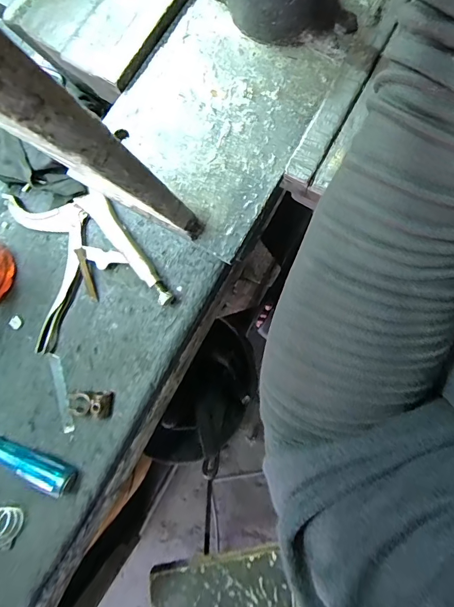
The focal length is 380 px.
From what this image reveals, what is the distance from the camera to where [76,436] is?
1.697 ft

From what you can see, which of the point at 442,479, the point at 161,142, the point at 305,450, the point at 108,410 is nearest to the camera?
the point at 442,479

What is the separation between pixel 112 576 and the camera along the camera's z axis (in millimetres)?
1187

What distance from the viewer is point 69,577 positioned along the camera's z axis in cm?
60.4

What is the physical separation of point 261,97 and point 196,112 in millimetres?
39

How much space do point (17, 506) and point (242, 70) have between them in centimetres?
52.3

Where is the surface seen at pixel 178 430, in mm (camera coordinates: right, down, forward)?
(-87, 236, 946)

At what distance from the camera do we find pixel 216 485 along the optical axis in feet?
4.611

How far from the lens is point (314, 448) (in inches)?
6.94

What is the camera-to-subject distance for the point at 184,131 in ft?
0.668

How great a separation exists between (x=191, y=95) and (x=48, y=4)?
130mm

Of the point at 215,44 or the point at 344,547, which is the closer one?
the point at 344,547

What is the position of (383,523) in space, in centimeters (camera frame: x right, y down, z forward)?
(5.8, 7.2, 15.5)

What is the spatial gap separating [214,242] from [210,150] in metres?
0.053

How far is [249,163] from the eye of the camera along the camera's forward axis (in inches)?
7.89

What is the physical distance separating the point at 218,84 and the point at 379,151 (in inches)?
4.76

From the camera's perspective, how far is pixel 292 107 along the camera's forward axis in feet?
0.640

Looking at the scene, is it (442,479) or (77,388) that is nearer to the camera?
(442,479)

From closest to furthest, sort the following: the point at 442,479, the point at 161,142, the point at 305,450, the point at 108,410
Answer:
the point at 442,479 < the point at 305,450 < the point at 161,142 < the point at 108,410

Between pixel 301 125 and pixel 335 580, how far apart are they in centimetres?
19.9

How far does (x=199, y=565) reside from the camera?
849 mm

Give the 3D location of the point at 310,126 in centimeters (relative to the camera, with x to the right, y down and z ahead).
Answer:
(4.6, -9.6, 18.0)

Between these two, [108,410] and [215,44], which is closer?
[215,44]
